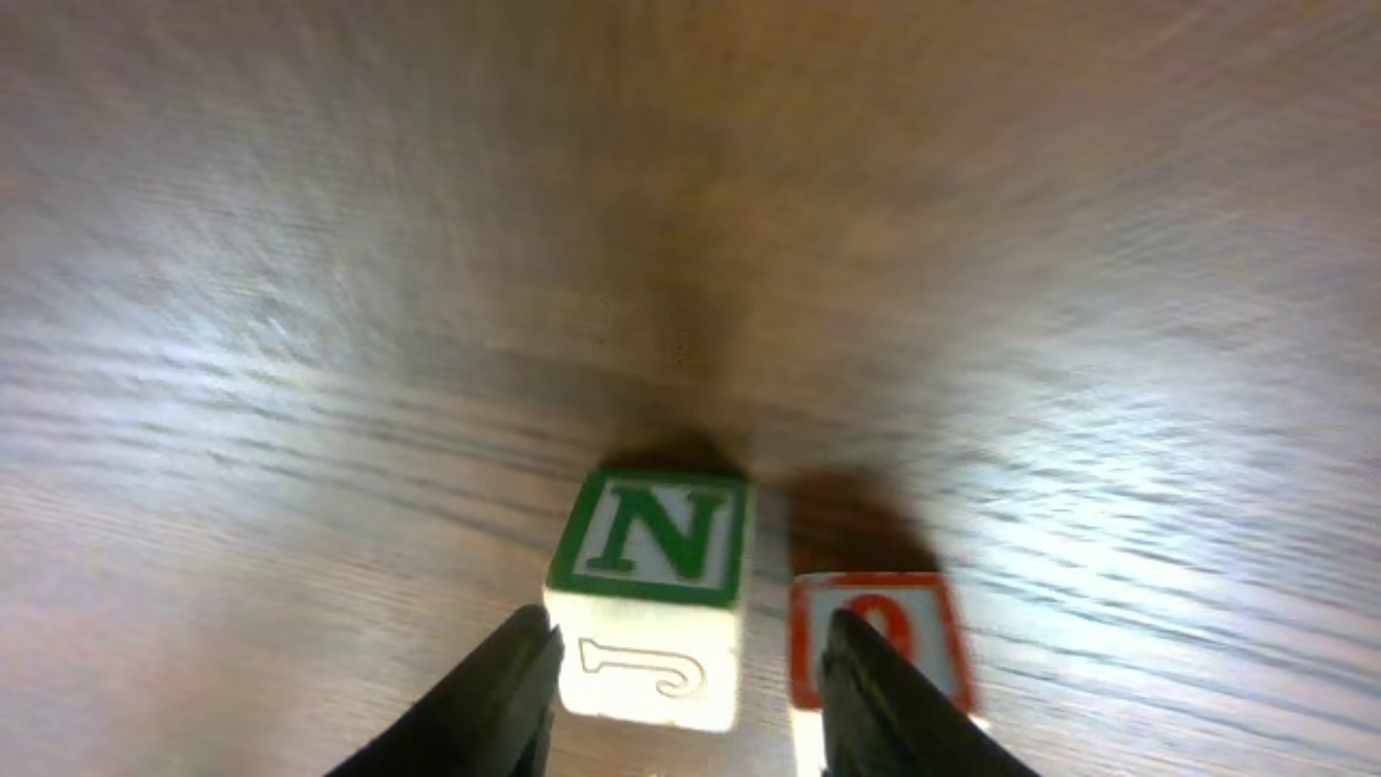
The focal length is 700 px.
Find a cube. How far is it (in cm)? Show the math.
Location: (650, 564)
Edges: (634, 722), (655, 470)
Size in the image = sqrt((655 - 634)**2 + (722 - 470)**2) = 253 px
True size ~ 4.0 cm
Depth = focal length * true size / size in the image = 700 * 4.0 / 253 = 11.1 cm
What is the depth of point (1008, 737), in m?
0.15
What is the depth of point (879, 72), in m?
0.08
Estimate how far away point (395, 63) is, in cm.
9.1
